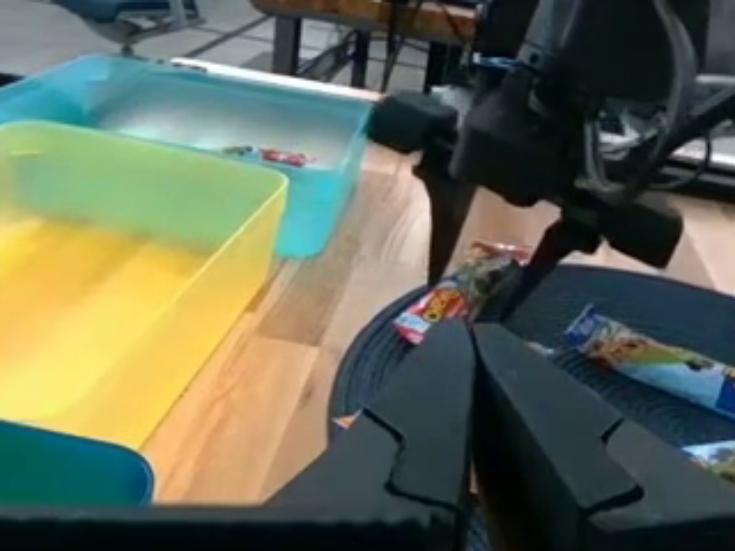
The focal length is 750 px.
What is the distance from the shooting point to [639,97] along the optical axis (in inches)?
12.49

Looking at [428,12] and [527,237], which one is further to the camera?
[428,12]

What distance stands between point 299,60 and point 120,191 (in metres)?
1.573

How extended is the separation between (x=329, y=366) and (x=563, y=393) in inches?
12.93

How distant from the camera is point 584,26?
31.0 cm

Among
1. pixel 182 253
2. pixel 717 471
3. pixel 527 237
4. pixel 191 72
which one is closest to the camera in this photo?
pixel 717 471

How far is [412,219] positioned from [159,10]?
126.19 inches

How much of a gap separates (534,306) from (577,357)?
5.6 cm

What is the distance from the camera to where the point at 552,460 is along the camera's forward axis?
6.6cm

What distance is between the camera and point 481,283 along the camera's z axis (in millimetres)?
457

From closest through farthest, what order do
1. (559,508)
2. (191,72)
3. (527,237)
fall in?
1. (559,508)
2. (527,237)
3. (191,72)

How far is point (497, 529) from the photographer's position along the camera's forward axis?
0.283 ft

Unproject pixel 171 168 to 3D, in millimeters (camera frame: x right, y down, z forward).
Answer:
(-122, -68, 472)

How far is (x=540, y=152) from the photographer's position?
35.3cm

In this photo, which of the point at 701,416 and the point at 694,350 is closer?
the point at 701,416

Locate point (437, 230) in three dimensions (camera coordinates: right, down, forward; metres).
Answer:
(0.043, -0.028, 0.449)

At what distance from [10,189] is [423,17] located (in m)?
1.411

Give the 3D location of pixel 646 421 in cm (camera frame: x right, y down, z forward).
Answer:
(14.7, 7.6, 38.7)

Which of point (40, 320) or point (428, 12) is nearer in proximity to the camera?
point (40, 320)

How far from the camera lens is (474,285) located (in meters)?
0.455

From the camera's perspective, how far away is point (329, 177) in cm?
48.4

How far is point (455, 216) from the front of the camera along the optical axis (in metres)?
0.443

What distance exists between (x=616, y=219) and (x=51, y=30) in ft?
14.806
